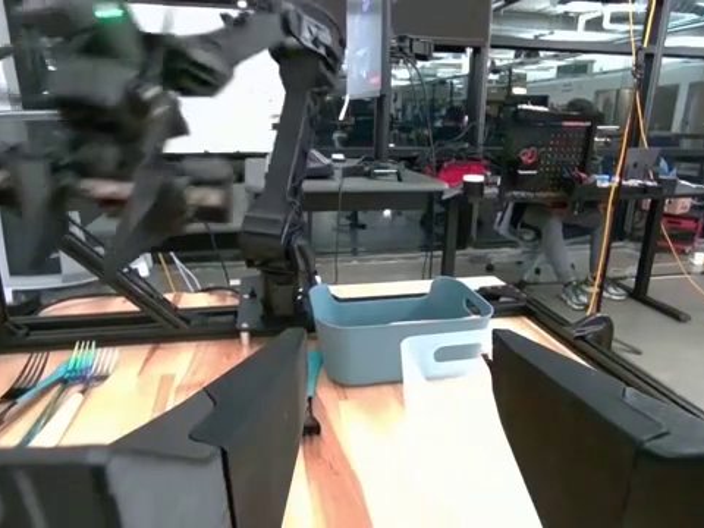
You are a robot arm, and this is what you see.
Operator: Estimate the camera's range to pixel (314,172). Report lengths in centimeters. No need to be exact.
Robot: 113 centimeters.
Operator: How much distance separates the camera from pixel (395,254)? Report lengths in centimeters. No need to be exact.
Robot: 374 centimeters.
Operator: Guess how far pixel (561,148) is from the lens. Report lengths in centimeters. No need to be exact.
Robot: 225 centimeters.
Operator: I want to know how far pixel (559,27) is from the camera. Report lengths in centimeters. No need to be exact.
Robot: 363 centimeters.
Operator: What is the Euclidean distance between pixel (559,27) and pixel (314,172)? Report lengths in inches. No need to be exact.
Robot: 135 inches.
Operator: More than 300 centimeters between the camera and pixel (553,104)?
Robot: Nope.
